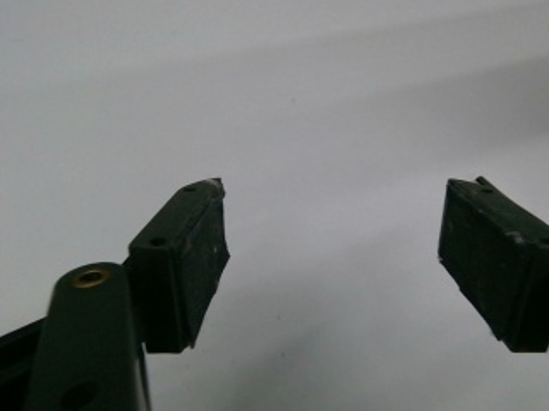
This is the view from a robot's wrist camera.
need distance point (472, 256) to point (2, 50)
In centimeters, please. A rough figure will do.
29 cm.
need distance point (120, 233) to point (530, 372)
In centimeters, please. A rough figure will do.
17 cm.
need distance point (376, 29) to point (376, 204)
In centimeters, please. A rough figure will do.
17 cm.
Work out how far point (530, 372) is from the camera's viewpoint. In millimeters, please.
128 mm.
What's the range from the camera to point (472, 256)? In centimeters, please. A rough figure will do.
9 cm.
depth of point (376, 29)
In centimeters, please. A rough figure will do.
27 cm.
